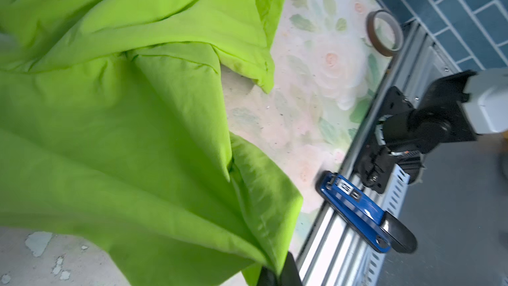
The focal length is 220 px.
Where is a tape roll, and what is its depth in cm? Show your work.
Position in the image: (386, 50)
Edge pixels: (369, 13), (398, 50)
Span in the image = sqrt((398 - 369)^2 + (50 - 13)^2) = 47 px
Physical span ≈ 9.5 cm
Depth = focal length * physical span / span in the image = 220 * 9.5 / 47 = 44.5 cm
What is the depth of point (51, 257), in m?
0.210
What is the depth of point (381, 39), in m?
0.468
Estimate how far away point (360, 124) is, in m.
0.410
